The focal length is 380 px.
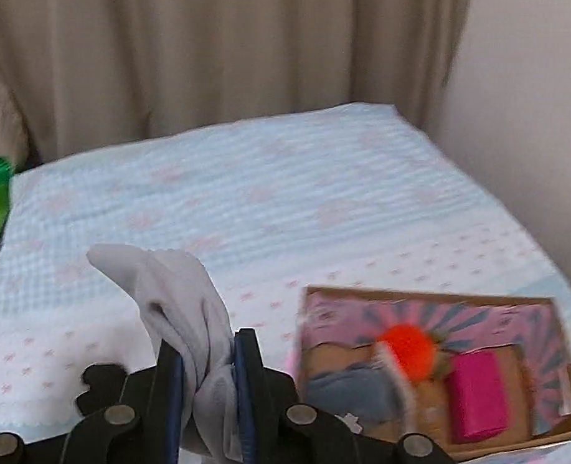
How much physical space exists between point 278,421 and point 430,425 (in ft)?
1.281

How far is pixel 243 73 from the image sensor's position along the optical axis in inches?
32.38

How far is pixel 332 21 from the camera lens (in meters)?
0.800

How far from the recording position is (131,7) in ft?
2.174

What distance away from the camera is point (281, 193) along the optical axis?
656 mm

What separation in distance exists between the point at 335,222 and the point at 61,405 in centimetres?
48.2

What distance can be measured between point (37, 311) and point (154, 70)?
57.4cm

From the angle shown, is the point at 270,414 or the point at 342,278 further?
the point at 342,278

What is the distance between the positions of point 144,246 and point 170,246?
4.2 cm

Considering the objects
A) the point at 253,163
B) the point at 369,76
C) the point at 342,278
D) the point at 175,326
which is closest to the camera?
the point at 175,326

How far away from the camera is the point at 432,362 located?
1.313ft

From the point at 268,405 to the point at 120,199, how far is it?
619 mm

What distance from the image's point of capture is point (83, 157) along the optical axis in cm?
68.6

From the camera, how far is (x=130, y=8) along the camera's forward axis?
2.170ft

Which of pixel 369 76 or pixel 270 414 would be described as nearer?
pixel 270 414

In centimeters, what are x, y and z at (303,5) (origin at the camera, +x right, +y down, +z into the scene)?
(6.4, -50.7, 75.9)

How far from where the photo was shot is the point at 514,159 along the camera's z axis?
2.509 ft

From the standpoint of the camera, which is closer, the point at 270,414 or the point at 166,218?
the point at 270,414

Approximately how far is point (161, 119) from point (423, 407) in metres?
0.800

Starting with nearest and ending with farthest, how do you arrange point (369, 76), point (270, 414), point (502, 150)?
point (270, 414) → point (502, 150) → point (369, 76)

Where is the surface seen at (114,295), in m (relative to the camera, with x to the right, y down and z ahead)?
(-0.237, 0.090, 0.494)

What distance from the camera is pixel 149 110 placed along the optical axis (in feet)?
2.798

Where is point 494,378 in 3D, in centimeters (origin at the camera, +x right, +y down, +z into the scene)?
(25.4, 16.4, 37.9)
